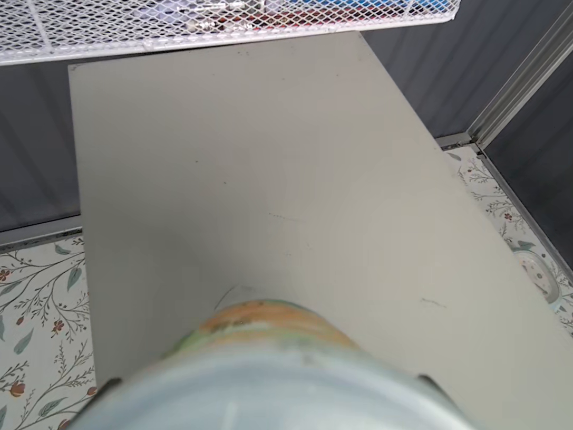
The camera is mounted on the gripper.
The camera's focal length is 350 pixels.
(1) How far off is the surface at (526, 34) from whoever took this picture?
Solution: 0.590 m
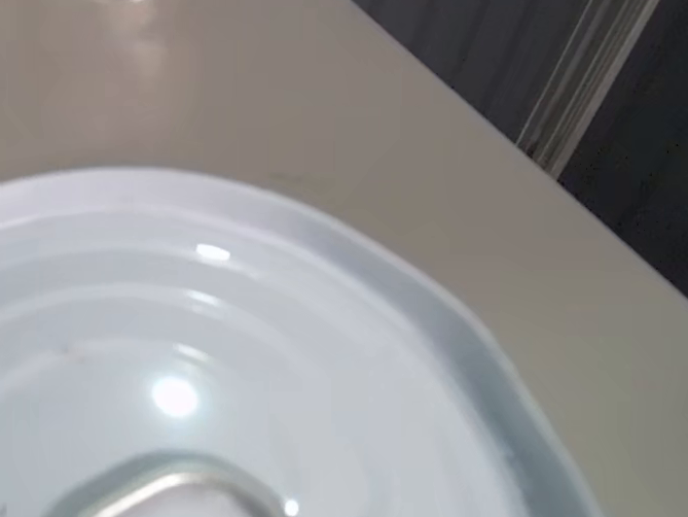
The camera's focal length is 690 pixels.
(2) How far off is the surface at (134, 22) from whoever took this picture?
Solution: 0.219 m
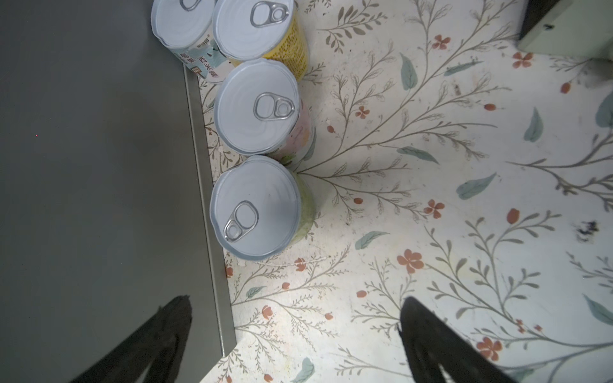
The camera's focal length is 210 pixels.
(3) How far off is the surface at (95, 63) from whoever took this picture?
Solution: 0.154 m
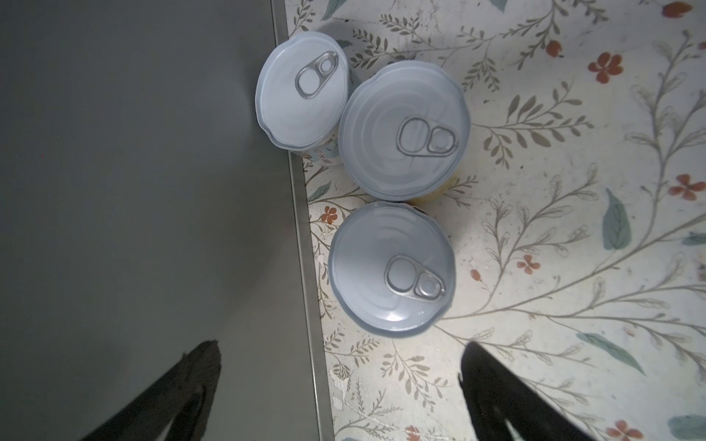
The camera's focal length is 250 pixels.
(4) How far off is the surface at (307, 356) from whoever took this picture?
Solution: 0.223 m
